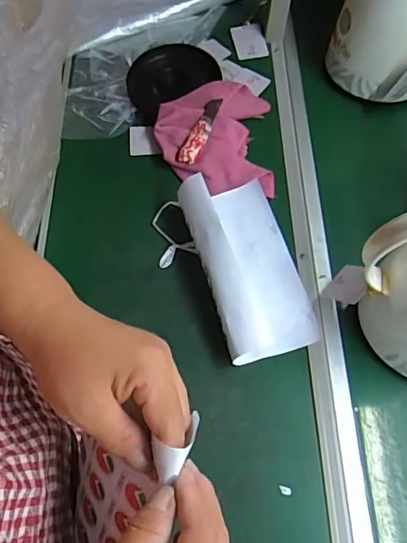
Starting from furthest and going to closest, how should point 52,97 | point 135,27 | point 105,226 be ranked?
point 135,27 → point 105,226 → point 52,97

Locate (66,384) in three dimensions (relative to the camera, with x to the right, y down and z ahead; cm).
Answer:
(-7.6, 6.2, 25.9)

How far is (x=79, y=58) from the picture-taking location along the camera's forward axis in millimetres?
783

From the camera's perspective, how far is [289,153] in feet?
2.365

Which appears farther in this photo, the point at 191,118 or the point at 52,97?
the point at 191,118

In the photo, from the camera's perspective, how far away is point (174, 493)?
26.1cm

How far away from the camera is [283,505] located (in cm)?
49.7

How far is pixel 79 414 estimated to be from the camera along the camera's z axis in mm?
257

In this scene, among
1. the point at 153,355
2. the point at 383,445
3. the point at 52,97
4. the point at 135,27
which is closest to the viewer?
the point at 153,355

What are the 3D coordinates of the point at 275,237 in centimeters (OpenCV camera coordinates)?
(9.0, -4.3, 63.3)

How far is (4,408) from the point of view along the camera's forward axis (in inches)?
11.55

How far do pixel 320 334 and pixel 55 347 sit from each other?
37.8 cm

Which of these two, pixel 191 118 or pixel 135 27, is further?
pixel 135 27

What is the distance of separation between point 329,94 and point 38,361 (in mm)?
797

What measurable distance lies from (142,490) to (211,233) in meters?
0.348

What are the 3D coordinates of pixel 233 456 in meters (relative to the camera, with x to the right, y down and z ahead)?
(0.031, 0.200, 0.519)

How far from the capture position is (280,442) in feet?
1.709

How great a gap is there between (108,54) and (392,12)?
0.426 meters

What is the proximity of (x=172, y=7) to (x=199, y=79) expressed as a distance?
0.524ft

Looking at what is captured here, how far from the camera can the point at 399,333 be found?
0.533 m

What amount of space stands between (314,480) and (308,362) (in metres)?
0.126

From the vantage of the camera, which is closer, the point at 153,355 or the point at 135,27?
the point at 153,355

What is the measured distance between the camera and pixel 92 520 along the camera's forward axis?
12.16 inches
